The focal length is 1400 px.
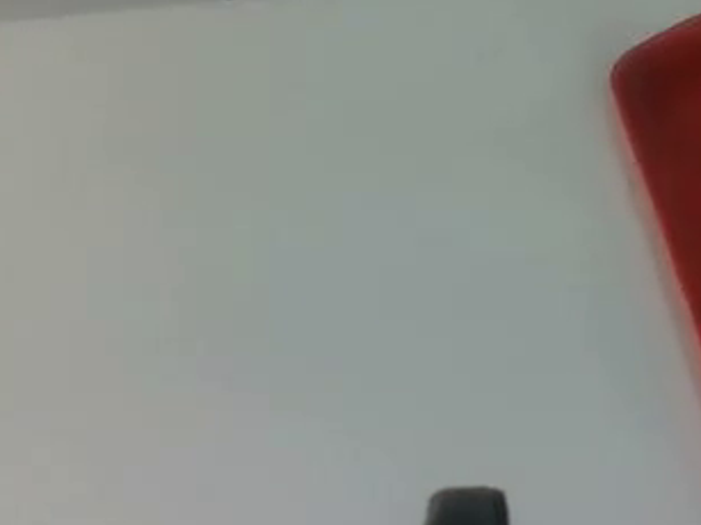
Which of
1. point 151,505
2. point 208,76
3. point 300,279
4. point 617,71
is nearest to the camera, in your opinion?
point 151,505

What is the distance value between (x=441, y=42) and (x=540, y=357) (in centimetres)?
25.3

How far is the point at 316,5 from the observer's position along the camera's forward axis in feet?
2.75

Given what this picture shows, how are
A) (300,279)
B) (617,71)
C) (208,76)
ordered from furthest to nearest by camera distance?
(208,76)
(617,71)
(300,279)

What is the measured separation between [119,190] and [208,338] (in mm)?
126

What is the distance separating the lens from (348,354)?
62.1cm

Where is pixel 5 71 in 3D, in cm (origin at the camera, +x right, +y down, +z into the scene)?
(-19.7, -11.0, 82.3)

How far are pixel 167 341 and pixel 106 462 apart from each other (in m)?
0.07

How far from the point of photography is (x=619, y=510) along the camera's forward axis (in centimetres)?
54.2

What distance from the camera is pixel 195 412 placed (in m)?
0.61

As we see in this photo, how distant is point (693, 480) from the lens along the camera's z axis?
1.797ft

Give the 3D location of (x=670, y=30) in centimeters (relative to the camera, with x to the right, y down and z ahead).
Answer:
(17.2, -12.5, 73.9)

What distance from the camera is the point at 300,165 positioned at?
0.72m

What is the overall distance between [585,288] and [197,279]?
0.18 m

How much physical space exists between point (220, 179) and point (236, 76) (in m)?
0.09

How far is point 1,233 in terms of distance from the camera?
2.345 ft

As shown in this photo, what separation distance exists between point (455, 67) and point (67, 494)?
12.76 inches

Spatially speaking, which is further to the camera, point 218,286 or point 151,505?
point 218,286

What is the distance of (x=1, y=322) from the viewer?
667 mm

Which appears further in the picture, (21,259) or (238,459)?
(21,259)

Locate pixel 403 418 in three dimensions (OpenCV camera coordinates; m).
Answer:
(0.022, 0.066, 0.590)

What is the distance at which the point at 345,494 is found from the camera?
56.6 cm

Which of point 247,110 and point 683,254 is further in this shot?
point 247,110
